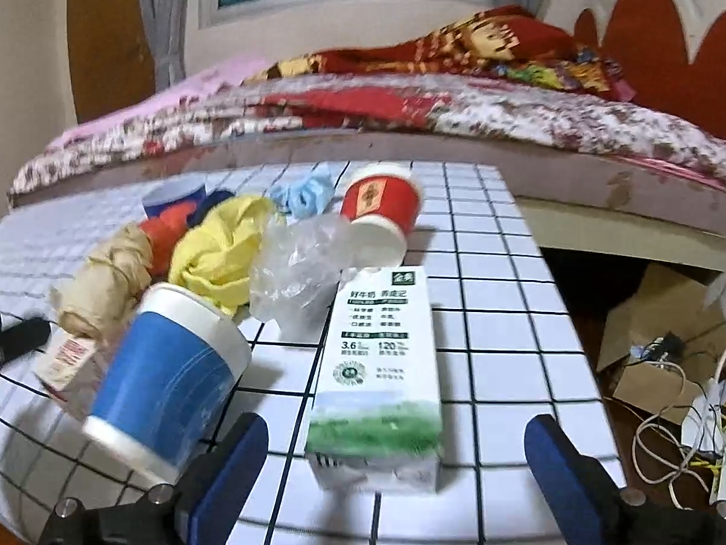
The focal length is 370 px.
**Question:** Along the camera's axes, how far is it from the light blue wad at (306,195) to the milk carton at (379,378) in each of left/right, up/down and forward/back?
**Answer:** Right: 84 millimeters; down: 151 millimeters; back: 202 millimeters

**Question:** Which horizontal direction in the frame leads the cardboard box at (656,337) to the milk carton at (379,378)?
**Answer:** Left

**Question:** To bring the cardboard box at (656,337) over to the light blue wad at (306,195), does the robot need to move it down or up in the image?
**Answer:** Up

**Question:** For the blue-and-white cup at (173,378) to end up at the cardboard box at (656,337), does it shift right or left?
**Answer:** Right

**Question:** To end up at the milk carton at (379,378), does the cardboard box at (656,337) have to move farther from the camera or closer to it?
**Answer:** Closer

